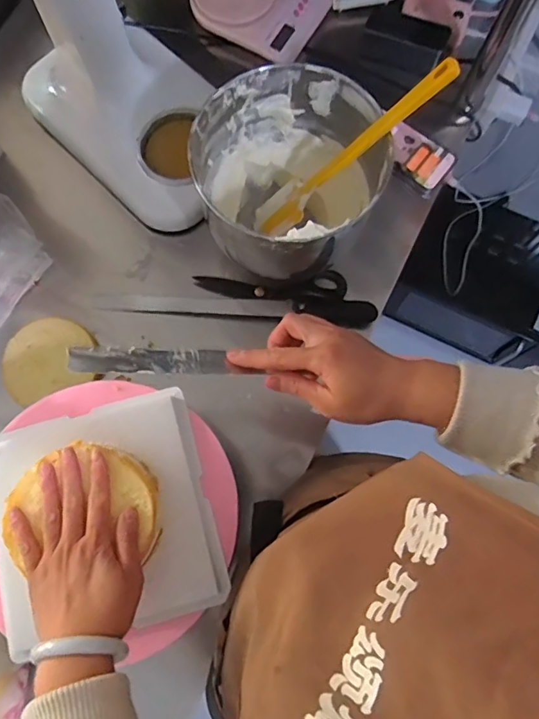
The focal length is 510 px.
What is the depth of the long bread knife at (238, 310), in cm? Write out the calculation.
Opposite edges: (99, 297), (377, 317)
Physical span across the view ≈ 39.4 cm
Span in the image = √((377 - 99)² + (317 - 297)²) = 279 px
Distance = focal length × physical span / span in the image = 510 × 39.4 / 279 = 72.0 cm
